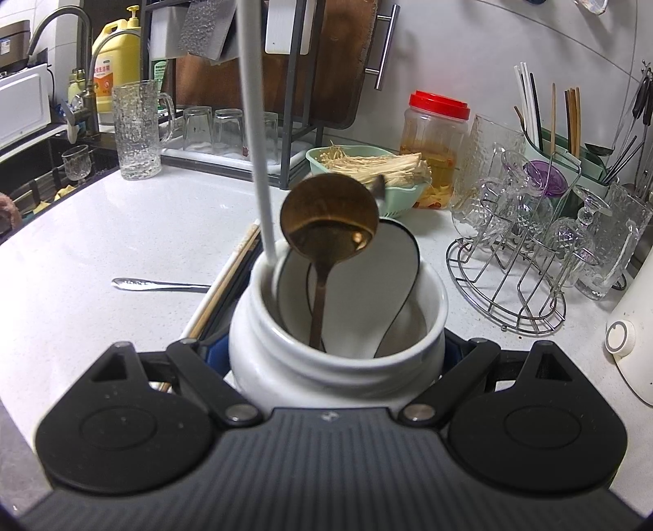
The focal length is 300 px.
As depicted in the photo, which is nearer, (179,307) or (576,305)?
(179,307)

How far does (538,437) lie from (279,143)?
496mm

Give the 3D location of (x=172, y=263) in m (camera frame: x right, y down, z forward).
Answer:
(-0.158, 0.012, 0.273)

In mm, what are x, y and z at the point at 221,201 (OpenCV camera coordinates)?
(-144, -65, 381)

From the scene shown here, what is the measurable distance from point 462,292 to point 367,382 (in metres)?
0.256

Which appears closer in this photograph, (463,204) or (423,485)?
(423,485)

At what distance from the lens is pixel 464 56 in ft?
1.237

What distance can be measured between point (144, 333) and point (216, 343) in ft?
0.500

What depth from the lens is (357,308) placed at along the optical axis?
0.354 ft

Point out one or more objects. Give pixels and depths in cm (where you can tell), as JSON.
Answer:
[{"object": "metal spoon", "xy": [159, 285], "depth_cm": 24.6}, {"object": "white ceramic jar", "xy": [339, 376], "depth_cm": 7.0}, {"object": "chopstick", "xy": [255, 135]}, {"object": "white black-rimmed spoon", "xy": [392, 278], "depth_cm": 10.4}, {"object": "white counter", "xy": [102, 229], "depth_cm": 29.9}, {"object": "brown wooden ladle", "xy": [329, 221], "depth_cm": 8.2}]

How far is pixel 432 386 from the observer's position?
6.4 centimetres

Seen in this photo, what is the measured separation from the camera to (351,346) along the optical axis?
0.364 feet

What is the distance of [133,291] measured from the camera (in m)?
0.234

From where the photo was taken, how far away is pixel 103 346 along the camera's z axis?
0.181m

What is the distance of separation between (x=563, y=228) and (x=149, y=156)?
587mm

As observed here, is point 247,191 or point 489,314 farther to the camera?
point 247,191

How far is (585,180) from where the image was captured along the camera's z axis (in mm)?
306

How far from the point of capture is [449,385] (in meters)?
0.064
